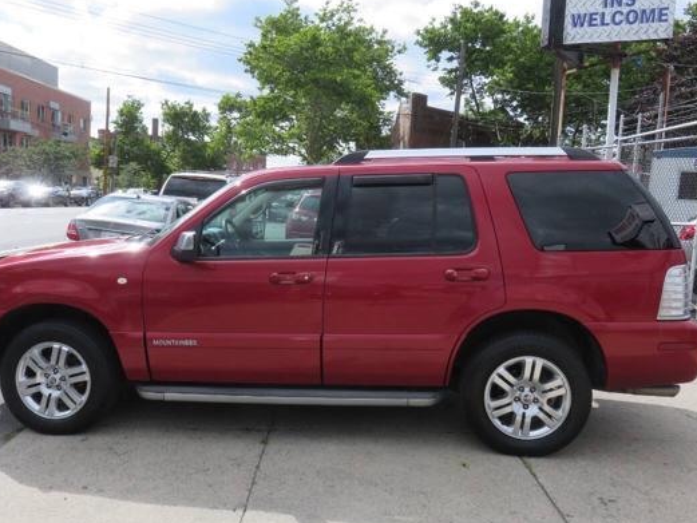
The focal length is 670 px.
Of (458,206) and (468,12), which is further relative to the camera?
(468,12)

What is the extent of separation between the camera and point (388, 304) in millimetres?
4147

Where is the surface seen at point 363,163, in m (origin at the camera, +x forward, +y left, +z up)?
(4.49, -0.10, 0.66)

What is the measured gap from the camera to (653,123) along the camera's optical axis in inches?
1059

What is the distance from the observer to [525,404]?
13.9 feet

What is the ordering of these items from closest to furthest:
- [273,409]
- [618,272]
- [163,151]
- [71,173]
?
[618,272] → [273,409] → [71,173] → [163,151]

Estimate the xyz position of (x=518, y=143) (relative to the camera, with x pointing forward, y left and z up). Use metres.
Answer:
(41.11, -10.35, 7.19)

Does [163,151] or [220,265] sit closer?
[220,265]

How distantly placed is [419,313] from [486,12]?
3952 centimetres

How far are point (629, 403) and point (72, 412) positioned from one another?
13.9ft

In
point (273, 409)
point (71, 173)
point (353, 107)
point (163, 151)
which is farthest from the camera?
point (163, 151)

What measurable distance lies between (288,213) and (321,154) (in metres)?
31.9

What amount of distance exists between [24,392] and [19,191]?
39552 mm

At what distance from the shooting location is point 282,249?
429 cm

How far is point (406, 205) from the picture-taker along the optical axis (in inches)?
169

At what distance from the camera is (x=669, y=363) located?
4.18 m

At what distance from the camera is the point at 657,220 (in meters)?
4.23

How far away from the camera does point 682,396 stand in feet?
18.9

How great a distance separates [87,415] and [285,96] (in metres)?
30.4

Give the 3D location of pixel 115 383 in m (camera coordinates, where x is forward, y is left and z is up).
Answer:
(4.38, 1.55, -0.81)

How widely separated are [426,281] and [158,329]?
1.73 metres

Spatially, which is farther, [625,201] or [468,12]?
[468,12]

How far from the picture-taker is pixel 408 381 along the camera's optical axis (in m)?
4.27
